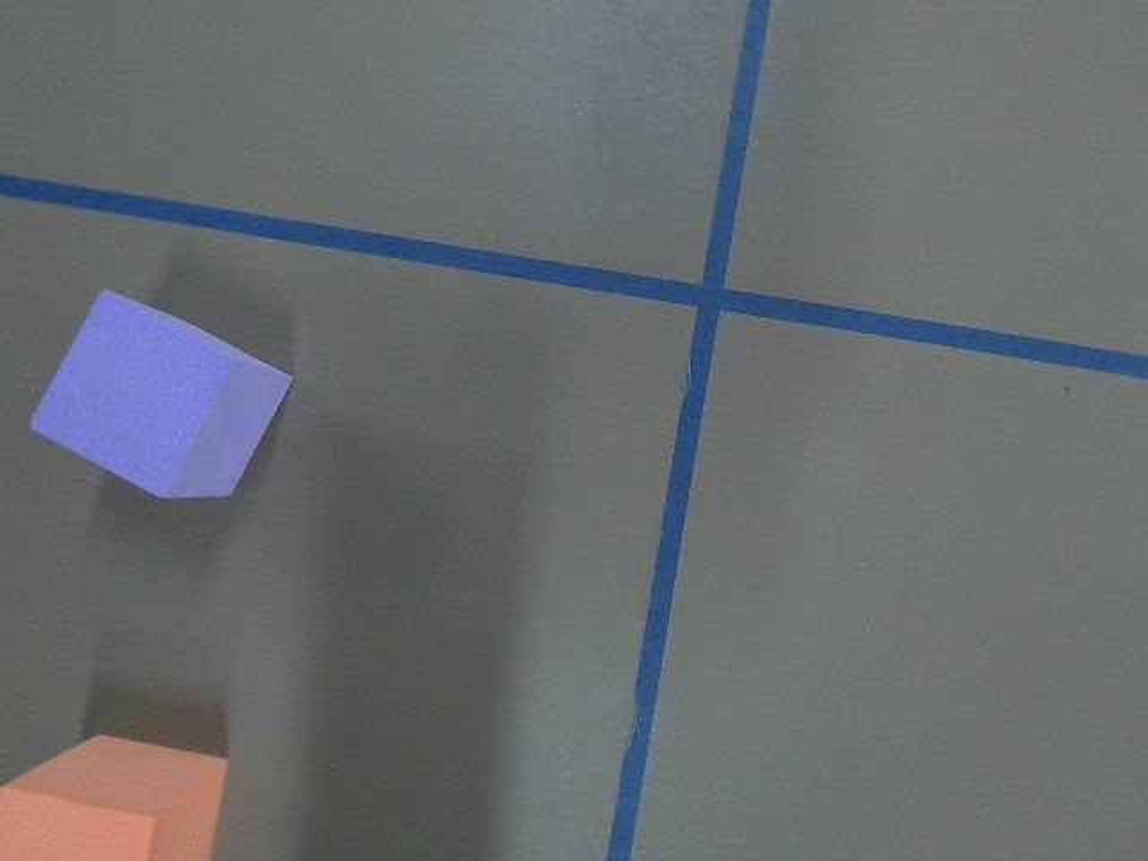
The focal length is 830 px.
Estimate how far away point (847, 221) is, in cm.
38.0
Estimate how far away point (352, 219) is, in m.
0.38
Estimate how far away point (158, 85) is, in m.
0.39
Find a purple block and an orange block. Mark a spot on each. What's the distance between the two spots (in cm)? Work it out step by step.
Purple block: at (153, 399), depth ≈ 31.8 cm
Orange block: at (113, 799), depth ≈ 31.7 cm
Gap in the image plane ≈ 15.5 cm
Depth gap = 31.8 − 31.7 = 0.1 cm
Total distance = √(gap in the image plane² + depth gap²) = √(15.5² + 0.1²) = 15.5 cm
